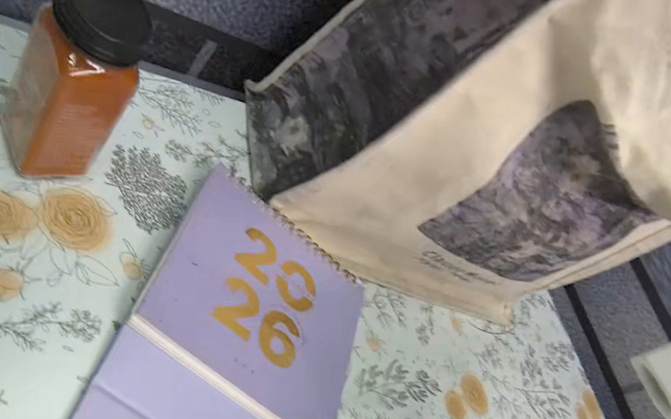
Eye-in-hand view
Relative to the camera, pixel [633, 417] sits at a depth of 71.1 cm.
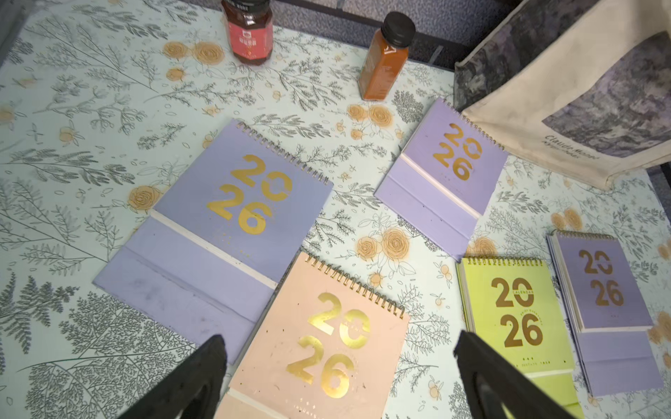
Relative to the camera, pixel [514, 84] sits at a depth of 33.4 cm.
